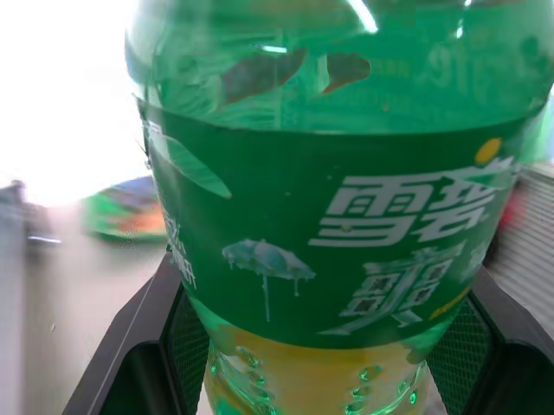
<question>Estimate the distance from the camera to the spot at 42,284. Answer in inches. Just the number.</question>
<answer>14.5</answer>
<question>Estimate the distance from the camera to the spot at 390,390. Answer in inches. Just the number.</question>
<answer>2.7</answer>
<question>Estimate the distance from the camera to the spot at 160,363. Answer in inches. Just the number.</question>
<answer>2.4</answer>
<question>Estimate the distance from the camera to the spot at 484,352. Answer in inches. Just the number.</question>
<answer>2.4</answer>
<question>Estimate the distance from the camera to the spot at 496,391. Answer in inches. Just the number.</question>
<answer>2.4</answer>
